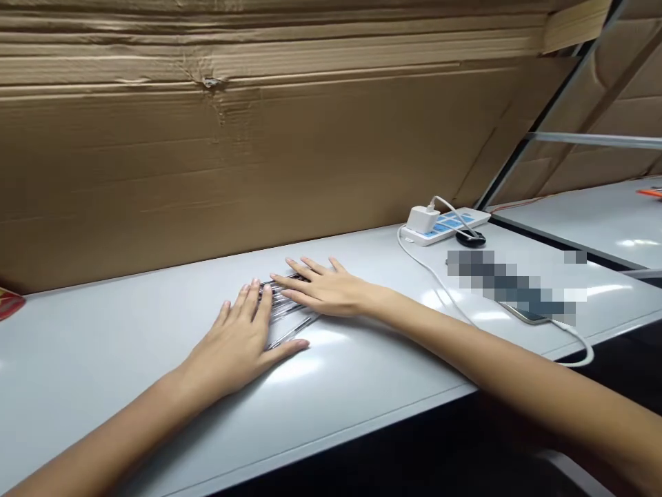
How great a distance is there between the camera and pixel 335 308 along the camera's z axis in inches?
11.40

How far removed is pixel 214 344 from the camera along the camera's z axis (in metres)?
0.230

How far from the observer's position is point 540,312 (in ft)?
1.126

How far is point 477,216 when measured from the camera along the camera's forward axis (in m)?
0.556

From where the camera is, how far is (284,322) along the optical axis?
1.005ft

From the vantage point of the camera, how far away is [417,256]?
0.459 meters

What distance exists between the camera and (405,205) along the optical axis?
52.4cm
